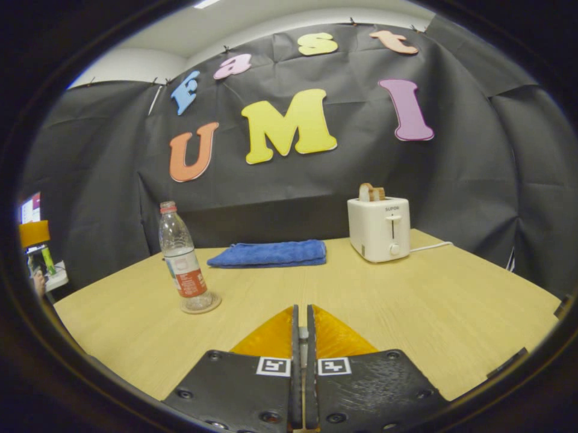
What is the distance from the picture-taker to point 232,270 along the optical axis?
0.533m

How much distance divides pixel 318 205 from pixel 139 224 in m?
0.869

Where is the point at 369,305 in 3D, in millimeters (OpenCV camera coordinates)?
(136, 168, 282)

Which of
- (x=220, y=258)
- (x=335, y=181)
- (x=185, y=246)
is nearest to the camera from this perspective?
(x=185, y=246)

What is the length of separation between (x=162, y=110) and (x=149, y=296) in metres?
1.051

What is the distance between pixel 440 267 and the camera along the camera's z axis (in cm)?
34.9

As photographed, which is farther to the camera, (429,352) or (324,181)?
(324,181)

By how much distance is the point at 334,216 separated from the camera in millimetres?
725

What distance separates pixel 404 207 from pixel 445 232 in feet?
1.230

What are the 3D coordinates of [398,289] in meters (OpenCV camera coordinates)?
(0.207, 0.153, 0.311)

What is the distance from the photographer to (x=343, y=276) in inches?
16.42

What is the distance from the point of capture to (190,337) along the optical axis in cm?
22.3

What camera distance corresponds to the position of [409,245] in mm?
458

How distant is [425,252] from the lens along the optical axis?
0.468 metres

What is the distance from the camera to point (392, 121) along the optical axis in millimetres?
575

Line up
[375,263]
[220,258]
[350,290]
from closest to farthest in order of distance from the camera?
[350,290], [375,263], [220,258]

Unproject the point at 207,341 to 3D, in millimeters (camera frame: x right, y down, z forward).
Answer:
(-124, 202, 215)

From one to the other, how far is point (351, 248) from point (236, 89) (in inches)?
36.43

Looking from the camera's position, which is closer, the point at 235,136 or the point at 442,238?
the point at 442,238

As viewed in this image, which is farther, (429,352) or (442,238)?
(442,238)

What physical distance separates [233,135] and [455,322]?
3.131ft

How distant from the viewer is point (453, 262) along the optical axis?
13.93 inches

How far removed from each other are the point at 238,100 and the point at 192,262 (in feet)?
2.661
